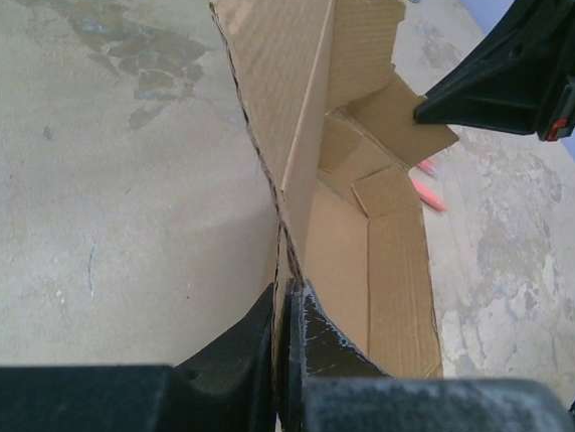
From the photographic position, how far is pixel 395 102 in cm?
29.8

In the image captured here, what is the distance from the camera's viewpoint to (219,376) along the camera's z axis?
74mm

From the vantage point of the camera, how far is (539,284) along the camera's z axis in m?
0.44

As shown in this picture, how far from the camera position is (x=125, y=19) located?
36.2 cm

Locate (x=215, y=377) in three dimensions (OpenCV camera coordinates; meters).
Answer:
(-0.012, 0.027, 0.074)

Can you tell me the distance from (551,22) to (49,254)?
312mm

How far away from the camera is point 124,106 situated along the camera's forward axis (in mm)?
326

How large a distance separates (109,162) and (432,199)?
0.29 meters

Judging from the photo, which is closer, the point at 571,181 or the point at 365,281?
the point at 365,281

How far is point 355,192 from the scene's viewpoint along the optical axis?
1.115 feet

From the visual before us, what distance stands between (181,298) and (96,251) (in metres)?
0.06

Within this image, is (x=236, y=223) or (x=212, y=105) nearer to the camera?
(x=236, y=223)

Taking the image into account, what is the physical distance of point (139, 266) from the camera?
0.916 feet

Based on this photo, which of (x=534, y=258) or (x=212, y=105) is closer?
(x=212, y=105)

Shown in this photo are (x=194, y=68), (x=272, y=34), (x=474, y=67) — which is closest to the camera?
(x=272, y=34)

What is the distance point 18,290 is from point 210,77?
0.22 m

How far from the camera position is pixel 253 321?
0.11 m

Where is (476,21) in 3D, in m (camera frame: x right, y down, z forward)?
(0.319, -0.327, 0.703)

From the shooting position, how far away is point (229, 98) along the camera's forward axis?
0.37 m

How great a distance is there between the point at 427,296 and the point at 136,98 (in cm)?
25.7

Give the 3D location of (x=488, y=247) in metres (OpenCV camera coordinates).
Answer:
(0.206, 0.032, 0.430)

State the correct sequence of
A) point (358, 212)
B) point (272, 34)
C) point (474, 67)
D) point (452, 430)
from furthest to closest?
point (358, 212) > point (474, 67) > point (272, 34) > point (452, 430)

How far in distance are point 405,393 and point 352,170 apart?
0.31 metres
